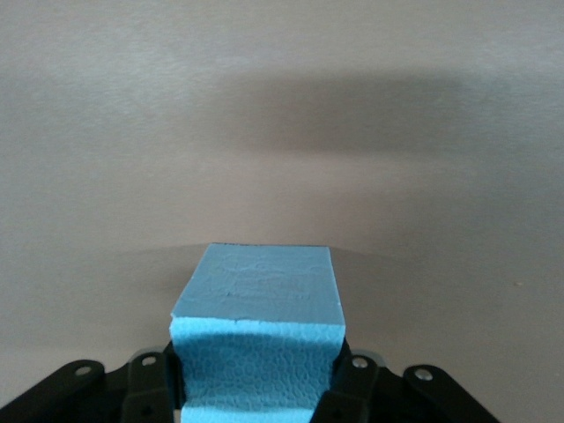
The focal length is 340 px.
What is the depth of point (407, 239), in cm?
16.4
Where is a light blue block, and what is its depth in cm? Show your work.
Position in the image: (257, 326)
Edge pixels: (171, 333), (344, 333)
Size in pixels = 344 - 171 = 173 px
True size ≈ 5.8 cm
Distance from the camera = focal length · true size / size in pixels = 340 · 5.8 / 173 = 11.4 cm
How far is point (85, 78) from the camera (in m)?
0.143
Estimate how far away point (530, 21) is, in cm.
13.5
